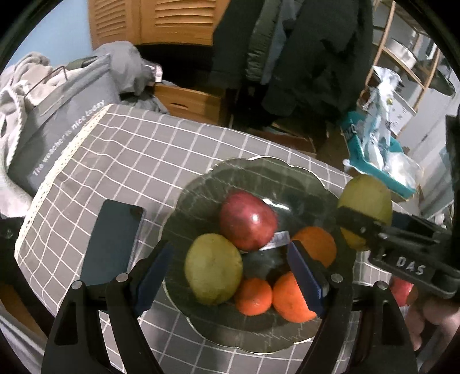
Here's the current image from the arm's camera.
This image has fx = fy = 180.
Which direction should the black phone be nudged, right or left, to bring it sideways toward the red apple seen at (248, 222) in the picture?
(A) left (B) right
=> B
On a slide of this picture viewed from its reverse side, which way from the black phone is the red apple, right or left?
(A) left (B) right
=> A
